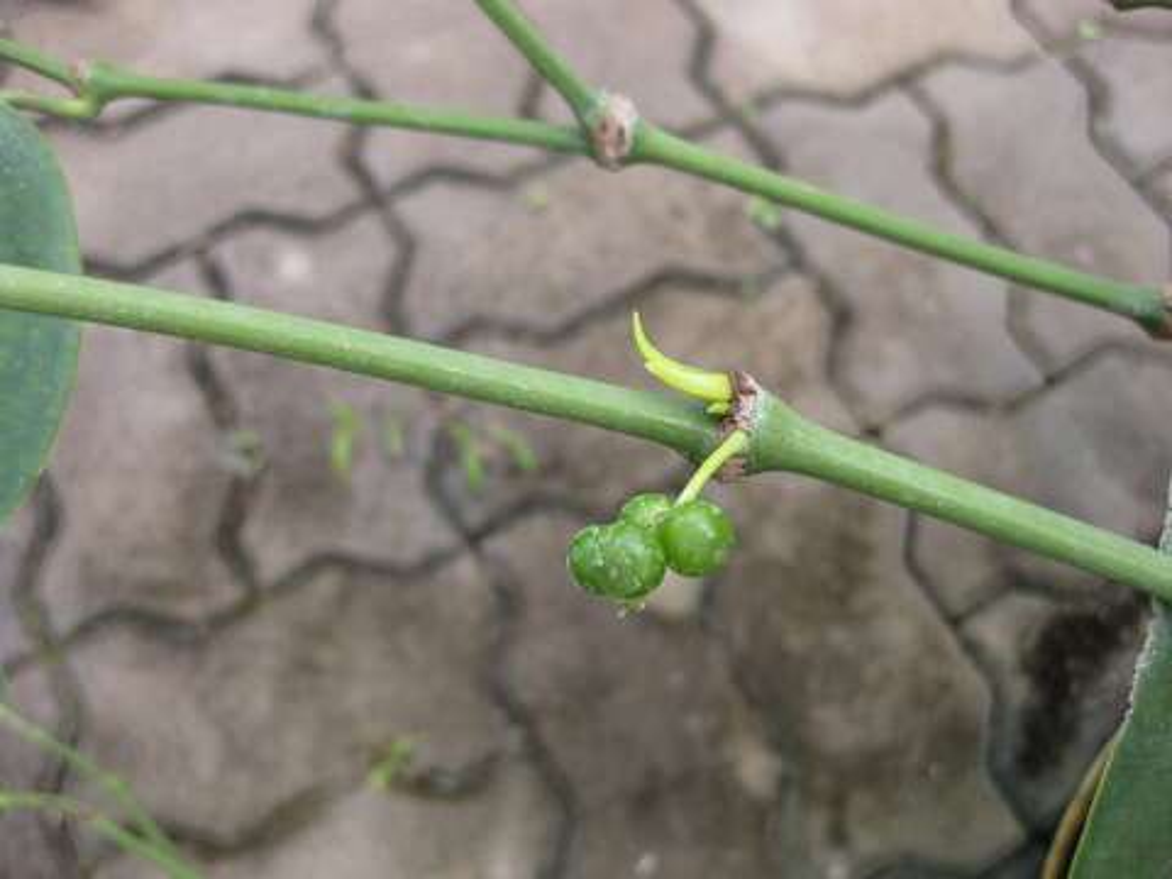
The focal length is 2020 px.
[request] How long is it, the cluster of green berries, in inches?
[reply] 0.6 in
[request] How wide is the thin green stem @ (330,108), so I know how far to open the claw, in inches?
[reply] 0.1 in
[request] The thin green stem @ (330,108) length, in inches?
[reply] 2.4 in
